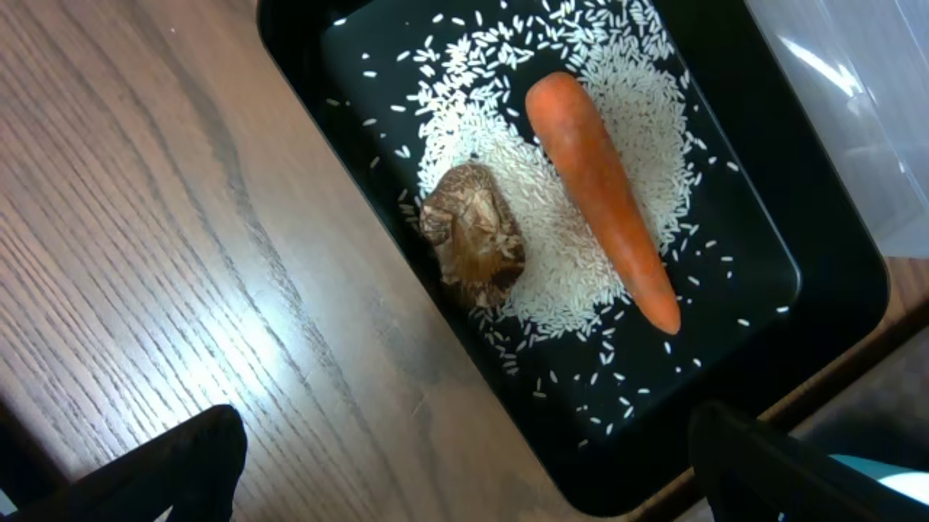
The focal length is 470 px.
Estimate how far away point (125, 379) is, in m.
0.218
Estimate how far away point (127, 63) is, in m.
0.210
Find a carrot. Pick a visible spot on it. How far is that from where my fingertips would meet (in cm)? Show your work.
Where the fingertips would meet: pixel (463, 428), depth ≈ 9.5 cm
Carrot: pixel (562, 113), depth ≈ 20.8 cm
Ahead = object depth − fingertip depth = 20.8 − 9.5 = 11.3 cm
Right of the fingertips ≈ 4.2 cm
Down from the fingertips ≈ -9.9 cm
Distance = √(ahead² + right² + down²) = √(11.3² + 4.2² + (-9.9)²) = 15.6 cm
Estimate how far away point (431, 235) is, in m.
0.209
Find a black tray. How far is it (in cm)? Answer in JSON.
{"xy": [807, 267], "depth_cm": 25.3}
